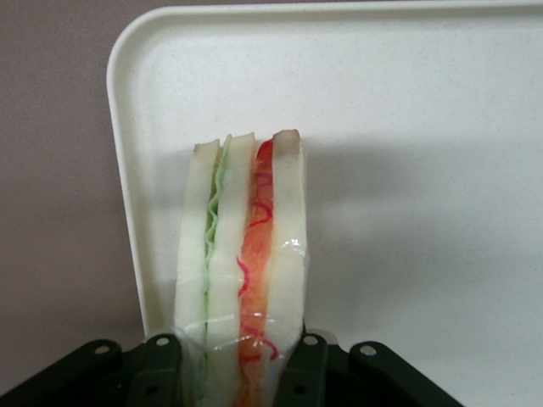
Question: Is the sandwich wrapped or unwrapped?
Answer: The sandwich is wrapped in clear plastic.

Question: how about the sandwich at column 241, row 271, up or down from the gripper axis in the gripper cam? Return JSON.
Answer: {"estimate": "up"}

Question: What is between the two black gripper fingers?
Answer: A sandwich is between the two black gripper fingers.

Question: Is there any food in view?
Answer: Yes, there is some food in view.

Question: I'd like the distance from the camera to the sandwich at column 241, row 271. [inches] Return JSON.
Answer: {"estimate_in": 4.6}

